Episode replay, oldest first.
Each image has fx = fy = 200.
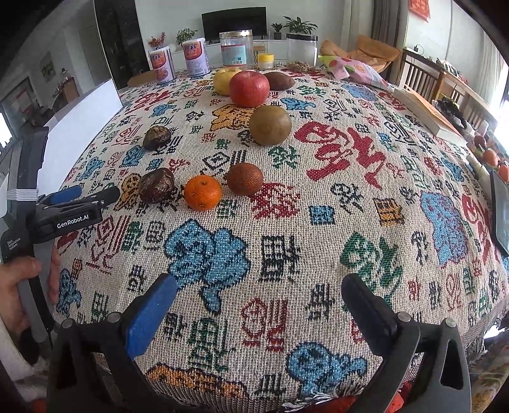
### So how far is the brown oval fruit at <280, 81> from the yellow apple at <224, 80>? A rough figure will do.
Around 10 cm.

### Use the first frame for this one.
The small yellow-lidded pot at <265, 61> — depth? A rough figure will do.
Around 40 cm.

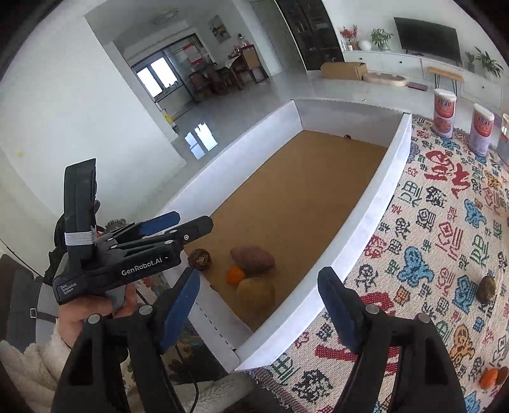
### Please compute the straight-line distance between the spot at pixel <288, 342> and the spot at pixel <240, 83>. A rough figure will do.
Around 441 cm.

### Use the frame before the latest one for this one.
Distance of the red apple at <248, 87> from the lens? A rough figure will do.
Around 24 cm.

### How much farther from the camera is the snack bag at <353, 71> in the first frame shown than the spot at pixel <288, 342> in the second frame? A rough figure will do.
15 cm.

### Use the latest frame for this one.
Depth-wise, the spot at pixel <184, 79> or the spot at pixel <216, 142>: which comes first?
The spot at pixel <216, 142>.

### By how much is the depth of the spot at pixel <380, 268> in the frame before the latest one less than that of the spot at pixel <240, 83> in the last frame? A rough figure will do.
328 cm.

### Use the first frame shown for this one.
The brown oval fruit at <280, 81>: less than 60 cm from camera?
Yes.

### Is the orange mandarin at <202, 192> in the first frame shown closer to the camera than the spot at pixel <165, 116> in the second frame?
Yes.

